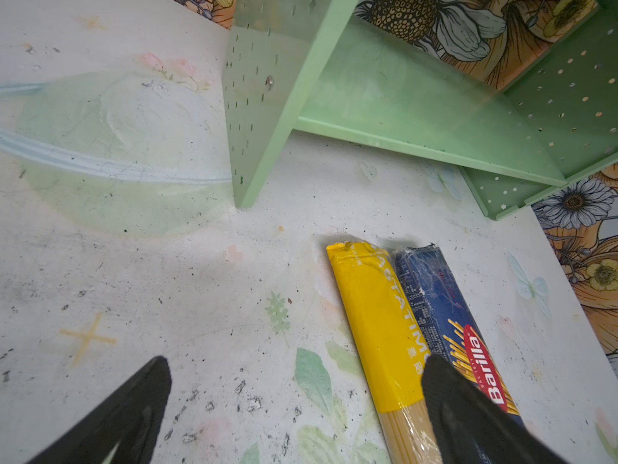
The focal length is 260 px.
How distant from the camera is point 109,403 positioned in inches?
2.70

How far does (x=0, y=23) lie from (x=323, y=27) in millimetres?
335

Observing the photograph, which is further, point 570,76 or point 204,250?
point 570,76

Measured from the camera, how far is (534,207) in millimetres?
720

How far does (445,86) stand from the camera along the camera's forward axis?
0.356m

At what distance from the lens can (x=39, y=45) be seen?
24.1 cm

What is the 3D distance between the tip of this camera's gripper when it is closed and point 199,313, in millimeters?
145

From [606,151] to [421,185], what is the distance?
0.797 ft

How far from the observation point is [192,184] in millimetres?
257

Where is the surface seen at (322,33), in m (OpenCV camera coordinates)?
(0.007, -0.094, 0.130)

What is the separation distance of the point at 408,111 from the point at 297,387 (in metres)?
0.263

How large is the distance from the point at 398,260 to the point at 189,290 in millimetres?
236

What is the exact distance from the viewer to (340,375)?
247mm

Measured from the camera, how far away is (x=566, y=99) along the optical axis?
16.78 inches

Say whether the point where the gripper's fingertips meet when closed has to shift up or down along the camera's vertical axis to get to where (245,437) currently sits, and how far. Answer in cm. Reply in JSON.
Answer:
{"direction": "down", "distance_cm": 9.2}

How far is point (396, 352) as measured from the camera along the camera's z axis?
0.820ft

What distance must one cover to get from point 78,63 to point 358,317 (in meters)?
0.371

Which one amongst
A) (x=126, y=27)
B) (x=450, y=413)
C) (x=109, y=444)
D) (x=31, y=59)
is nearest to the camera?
(x=109, y=444)

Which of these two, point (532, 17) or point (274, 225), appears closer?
point (274, 225)

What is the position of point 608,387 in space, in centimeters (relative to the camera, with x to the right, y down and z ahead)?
(49.5, 24.0, 46.0)

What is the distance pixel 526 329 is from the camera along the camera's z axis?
42.4 centimetres

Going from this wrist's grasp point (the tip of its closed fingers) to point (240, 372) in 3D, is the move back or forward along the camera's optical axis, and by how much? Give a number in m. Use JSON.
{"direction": "forward", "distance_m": 0.113}

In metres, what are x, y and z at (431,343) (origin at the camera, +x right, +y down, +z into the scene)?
(0.132, 0.112, 0.291)

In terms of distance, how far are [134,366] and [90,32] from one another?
335 mm

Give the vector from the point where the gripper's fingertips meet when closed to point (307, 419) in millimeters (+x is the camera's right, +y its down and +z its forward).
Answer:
(3, 95, 123)

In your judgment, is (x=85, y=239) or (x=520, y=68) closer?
(x=85, y=239)

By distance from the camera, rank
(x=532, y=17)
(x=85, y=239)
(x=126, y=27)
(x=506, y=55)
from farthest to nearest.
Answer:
(x=506, y=55) > (x=532, y=17) > (x=126, y=27) > (x=85, y=239)
